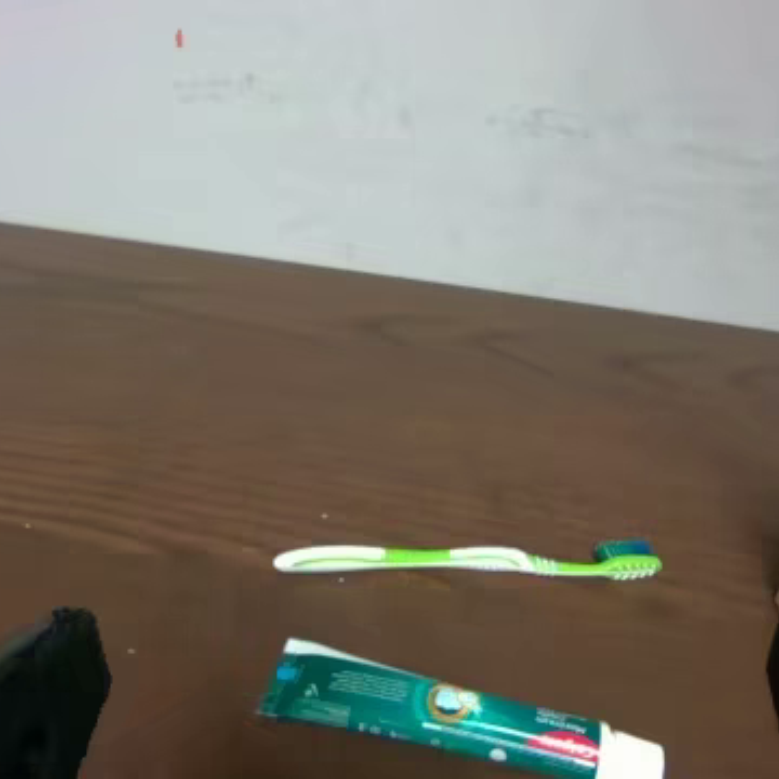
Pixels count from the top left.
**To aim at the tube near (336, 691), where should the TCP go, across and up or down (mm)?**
31 left, 142 down

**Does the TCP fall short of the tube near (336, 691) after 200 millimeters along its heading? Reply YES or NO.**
NO.

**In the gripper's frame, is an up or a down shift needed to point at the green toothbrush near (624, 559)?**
down

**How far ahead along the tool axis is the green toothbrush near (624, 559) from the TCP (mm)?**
207

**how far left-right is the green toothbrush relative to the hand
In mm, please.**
101 right

